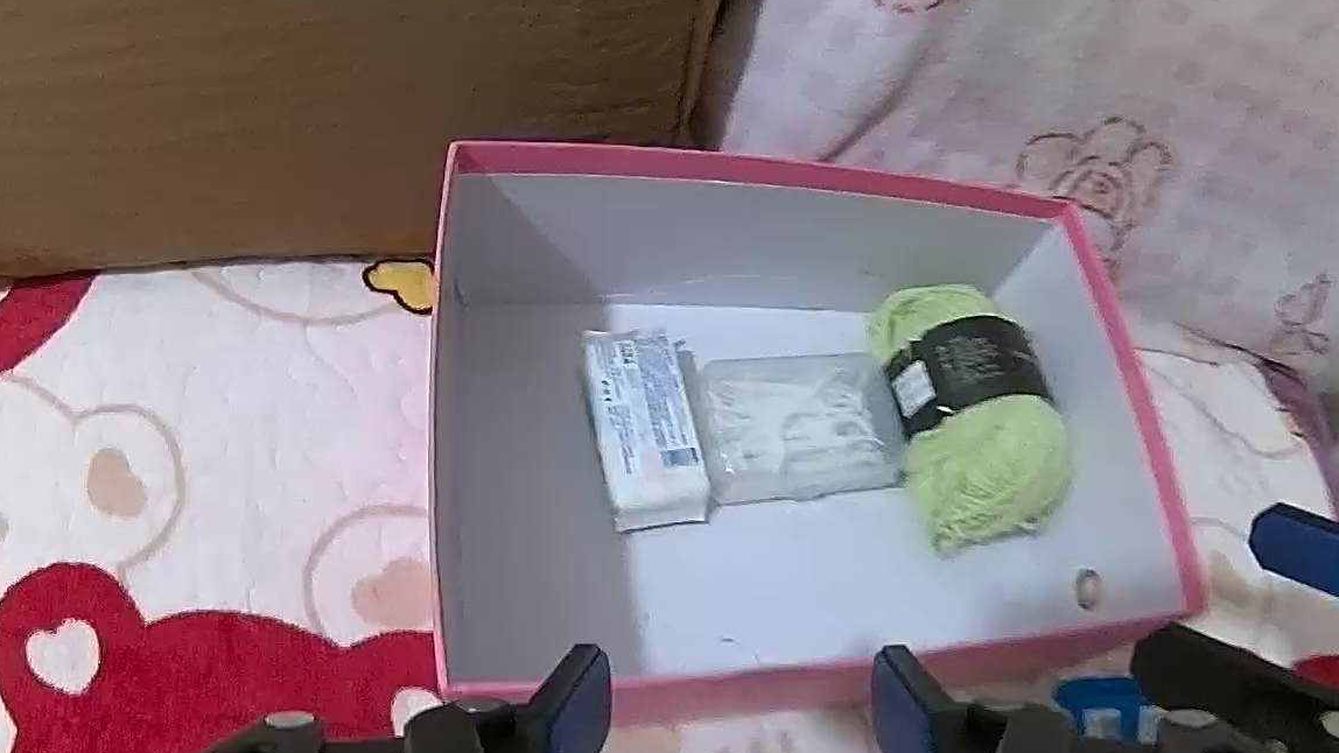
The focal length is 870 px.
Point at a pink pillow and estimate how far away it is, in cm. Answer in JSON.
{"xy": [1168, 0], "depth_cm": 33.4}
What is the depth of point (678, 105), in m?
0.376
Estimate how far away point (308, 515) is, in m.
0.341
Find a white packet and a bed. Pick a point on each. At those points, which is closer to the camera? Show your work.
White packet: pixel (643, 431), depth ≈ 37.5 cm
Bed: pixel (25, 466), depth ≈ 30.5 cm
Compare the depths: 30.5 < 37.5
Closer: bed
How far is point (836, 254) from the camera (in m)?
0.409
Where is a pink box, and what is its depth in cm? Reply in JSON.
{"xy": [1135, 401], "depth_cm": 35.7}
